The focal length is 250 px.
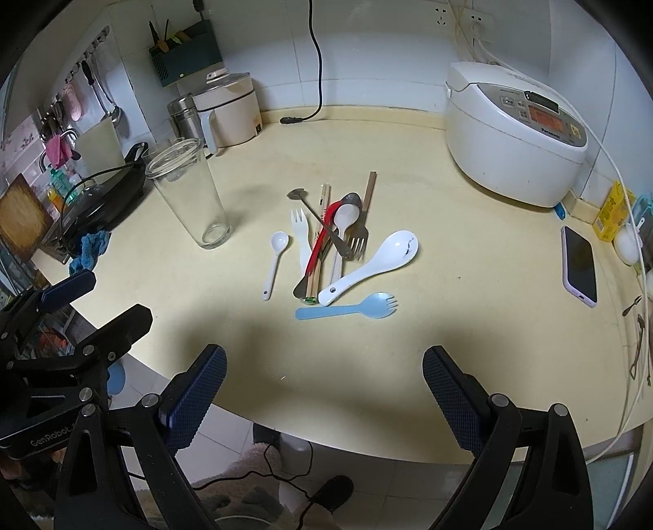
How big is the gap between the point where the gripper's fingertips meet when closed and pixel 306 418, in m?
0.119

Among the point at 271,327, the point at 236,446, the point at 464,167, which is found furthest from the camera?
the point at 236,446

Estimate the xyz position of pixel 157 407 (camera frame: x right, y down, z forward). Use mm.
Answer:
(-55, 43, 62)

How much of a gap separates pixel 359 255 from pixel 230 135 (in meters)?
0.515

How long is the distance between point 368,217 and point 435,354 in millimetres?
271

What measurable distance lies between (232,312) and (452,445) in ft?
0.896

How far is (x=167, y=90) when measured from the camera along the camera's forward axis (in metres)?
0.533

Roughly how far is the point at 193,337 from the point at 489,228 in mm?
423

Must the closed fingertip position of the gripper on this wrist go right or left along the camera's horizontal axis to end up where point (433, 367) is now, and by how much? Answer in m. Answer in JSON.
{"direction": "right", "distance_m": 0.048}

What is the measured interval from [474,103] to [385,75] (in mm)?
339

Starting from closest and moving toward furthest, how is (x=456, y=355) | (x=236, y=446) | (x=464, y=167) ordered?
1. (x=456, y=355)
2. (x=464, y=167)
3. (x=236, y=446)

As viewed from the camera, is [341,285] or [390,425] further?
[341,285]

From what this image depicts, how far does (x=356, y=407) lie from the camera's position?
0.668 ft

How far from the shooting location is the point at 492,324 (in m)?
0.226

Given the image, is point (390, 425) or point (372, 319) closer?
point (390, 425)

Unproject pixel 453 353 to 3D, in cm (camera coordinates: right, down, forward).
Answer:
(13.0, 7.5, 21.8)

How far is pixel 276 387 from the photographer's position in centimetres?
22.4

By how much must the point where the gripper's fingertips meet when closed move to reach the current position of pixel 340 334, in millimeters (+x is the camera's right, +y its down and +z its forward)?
(17, 21, 119)

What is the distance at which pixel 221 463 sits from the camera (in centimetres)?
79.3

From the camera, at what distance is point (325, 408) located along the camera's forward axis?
0.207 metres

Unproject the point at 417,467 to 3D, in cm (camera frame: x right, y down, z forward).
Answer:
(35.6, 70.9, 69.8)

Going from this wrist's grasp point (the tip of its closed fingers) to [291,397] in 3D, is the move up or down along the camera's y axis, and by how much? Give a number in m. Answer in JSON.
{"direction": "down", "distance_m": 0.076}

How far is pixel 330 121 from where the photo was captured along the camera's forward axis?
1.951 feet

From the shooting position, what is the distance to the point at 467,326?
231mm

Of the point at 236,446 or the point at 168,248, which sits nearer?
the point at 168,248

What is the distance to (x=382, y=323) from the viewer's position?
0.249 m

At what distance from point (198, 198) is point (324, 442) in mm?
312
